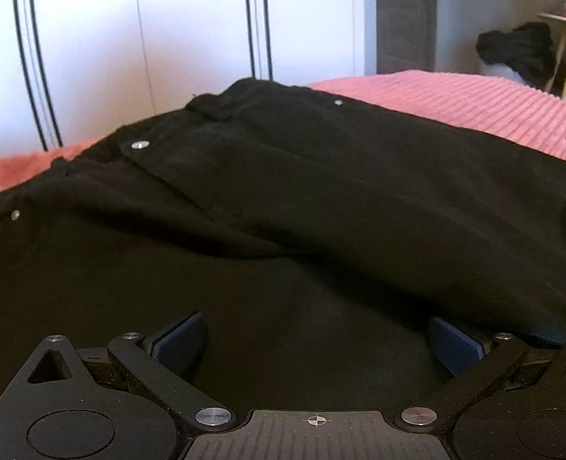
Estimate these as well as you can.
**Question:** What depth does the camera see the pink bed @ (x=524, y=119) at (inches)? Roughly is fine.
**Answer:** 15 in

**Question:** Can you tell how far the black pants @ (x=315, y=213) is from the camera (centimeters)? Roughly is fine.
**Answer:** 18 cm

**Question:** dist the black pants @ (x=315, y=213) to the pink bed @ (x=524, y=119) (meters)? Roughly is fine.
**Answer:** 0.41 m

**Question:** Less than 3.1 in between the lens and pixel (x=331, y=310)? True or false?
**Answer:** false

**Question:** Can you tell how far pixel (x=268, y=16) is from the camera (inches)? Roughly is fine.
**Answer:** 46 in

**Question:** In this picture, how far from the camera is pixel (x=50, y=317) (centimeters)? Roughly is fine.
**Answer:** 16 cm

